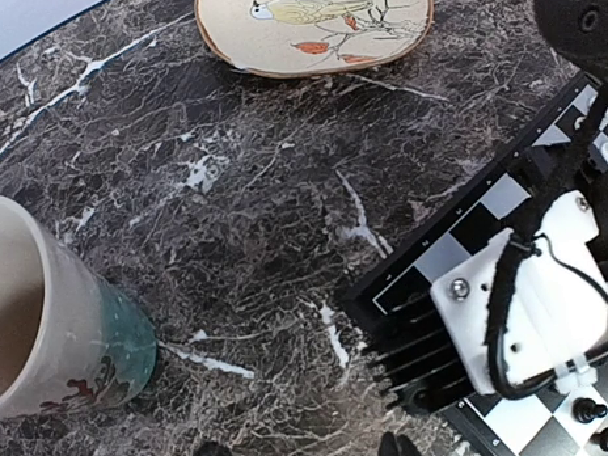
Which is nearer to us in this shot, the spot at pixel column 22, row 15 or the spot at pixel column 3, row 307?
the spot at pixel column 3, row 307
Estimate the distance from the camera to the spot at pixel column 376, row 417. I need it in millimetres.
245 mm
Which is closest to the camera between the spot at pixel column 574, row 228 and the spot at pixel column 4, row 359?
the spot at pixel column 574, row 228
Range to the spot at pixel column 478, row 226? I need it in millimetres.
267 mm
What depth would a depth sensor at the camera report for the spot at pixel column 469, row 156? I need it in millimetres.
304 mm
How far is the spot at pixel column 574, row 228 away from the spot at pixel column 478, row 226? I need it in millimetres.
135 mm
